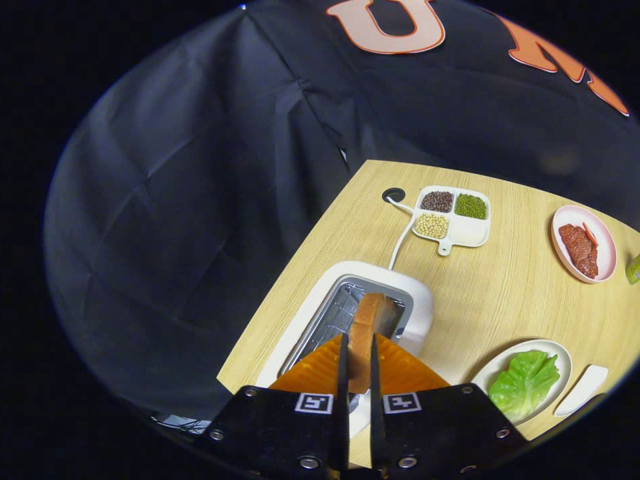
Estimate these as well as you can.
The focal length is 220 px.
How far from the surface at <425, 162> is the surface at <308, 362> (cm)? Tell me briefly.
Measured in 3D, the distance from the surface at <308, 362> to the surface at <425, 162> is 78.9 cm.
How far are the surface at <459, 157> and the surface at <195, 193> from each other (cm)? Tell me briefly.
The straight-line distance between the surface at <459, 157> and the surface at <195, 193> is 87.0 cm.
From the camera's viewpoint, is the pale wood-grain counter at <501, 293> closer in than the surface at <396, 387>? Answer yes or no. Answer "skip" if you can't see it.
No
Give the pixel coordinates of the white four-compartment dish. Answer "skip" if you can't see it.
<473, 232>
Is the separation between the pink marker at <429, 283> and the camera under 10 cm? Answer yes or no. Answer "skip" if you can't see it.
skip
